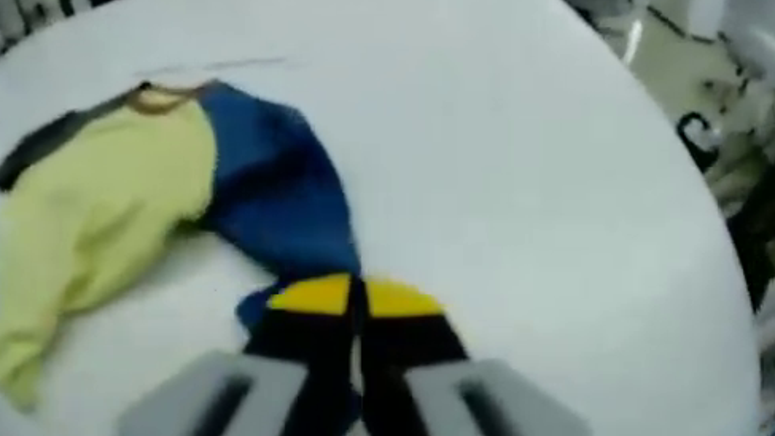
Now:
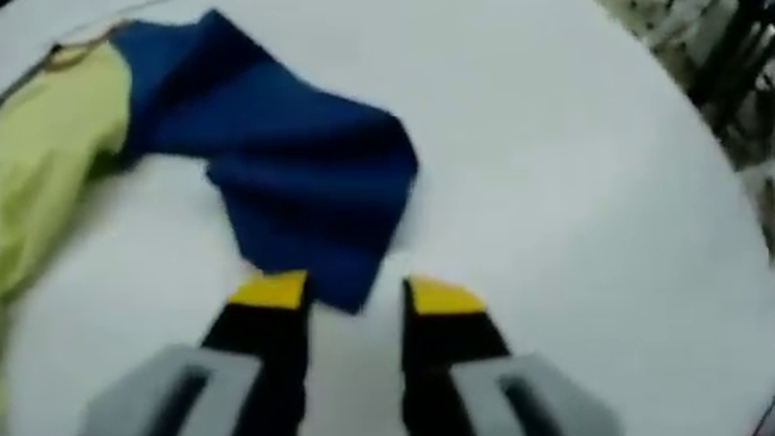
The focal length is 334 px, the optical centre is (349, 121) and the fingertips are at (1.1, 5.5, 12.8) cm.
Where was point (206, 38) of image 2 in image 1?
[288, 129]
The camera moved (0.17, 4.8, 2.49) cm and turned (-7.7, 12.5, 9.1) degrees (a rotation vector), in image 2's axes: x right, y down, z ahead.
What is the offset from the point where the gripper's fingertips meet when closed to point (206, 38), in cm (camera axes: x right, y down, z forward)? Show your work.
In image 1: (288, 129)
Lens distortion: too large to triangulate
Depth by eye ≈ 19.3 cm
Right of the camera ≈ -9.1 cm
Down from the camera ≈ -5.2 cm
Offset = (right, down, depth) − fingertips = (-9.1, -5.2, 19.3) − (1.1, 5.5, 12.8) = (-10.2, -10.7, 6.5) cm
Between the fingers? no
